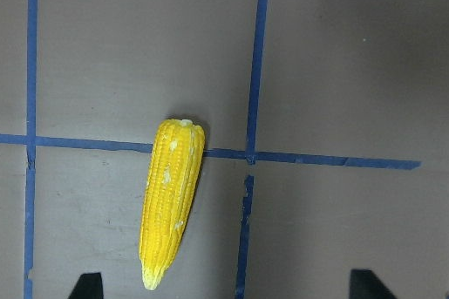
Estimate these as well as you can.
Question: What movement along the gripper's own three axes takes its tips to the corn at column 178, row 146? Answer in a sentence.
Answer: Move 0.027 m left, 0.020 m up and 0.236 m forward.

